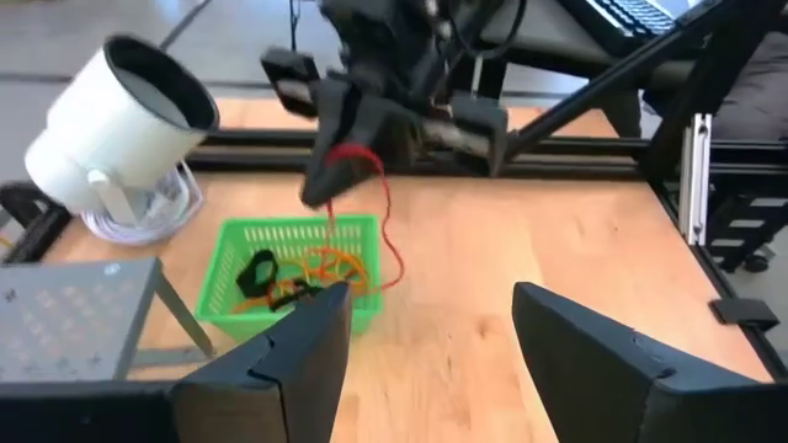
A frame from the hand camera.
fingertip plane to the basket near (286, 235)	28.1 centimeters
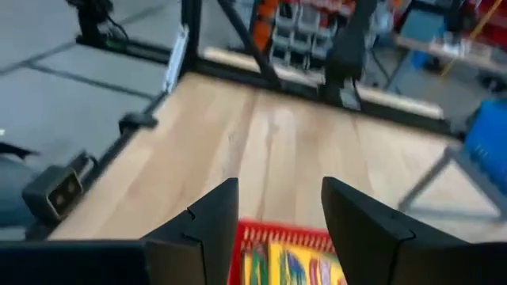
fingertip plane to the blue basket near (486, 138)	19.7 centimeters
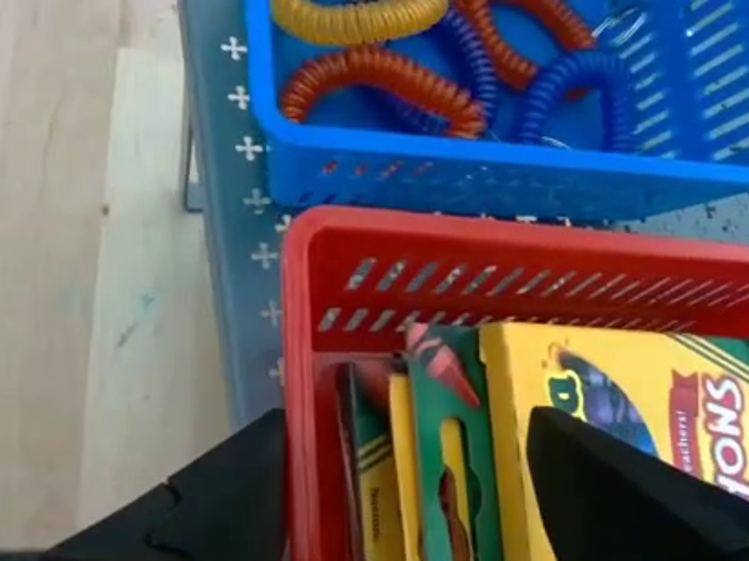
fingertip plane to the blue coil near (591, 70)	11.4 centimeters
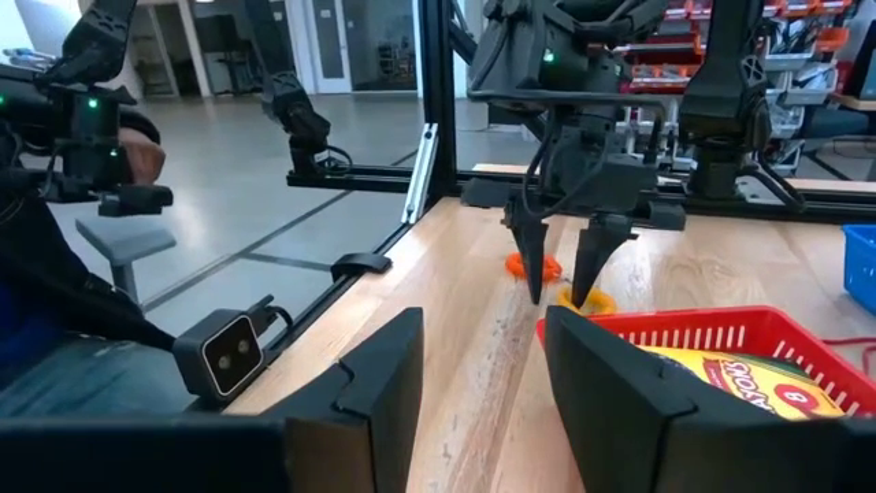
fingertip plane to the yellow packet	9.5 centimeters
